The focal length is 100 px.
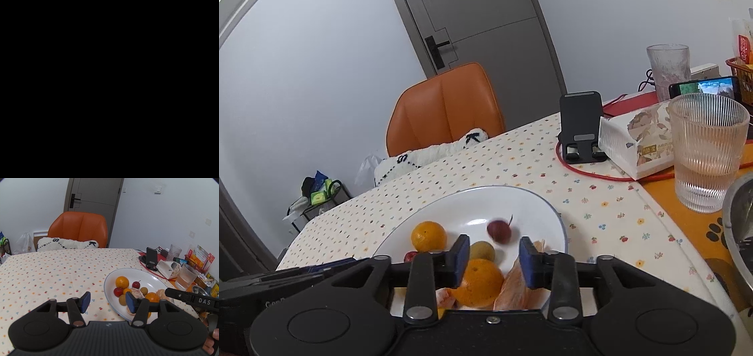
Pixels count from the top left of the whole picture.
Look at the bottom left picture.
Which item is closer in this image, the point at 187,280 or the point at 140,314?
the point at 140,314

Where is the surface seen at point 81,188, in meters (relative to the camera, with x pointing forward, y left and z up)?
(1.125, 0.408, 1.216)

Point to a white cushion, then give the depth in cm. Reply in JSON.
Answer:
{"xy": [67, 244], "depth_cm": 65.2}

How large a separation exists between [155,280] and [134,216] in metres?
1.193

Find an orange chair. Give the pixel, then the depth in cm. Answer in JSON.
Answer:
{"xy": [78, 228], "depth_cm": 72.9}

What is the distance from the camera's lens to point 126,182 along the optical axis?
119.5cm

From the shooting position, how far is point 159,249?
700 mm

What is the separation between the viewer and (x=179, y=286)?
0.363m

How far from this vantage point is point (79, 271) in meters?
0.333

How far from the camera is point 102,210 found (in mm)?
1483

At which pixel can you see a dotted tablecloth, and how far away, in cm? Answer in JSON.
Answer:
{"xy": [47, 270], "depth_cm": 29.9}

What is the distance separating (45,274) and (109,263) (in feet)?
0.805

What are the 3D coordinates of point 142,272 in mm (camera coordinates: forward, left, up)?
(333, -113, -9)

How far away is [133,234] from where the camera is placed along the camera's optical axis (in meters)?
1.294

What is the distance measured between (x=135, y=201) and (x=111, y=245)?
915 mm

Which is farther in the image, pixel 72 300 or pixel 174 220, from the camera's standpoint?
pixel 174 220

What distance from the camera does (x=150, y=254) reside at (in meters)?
0.461

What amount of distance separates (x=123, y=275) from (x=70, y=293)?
16.6 cm

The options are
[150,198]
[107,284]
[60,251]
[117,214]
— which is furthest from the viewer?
[117,214]

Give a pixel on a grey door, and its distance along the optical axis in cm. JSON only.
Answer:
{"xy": [94, 194], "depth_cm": 126.6}

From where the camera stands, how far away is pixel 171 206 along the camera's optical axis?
2.343 feet
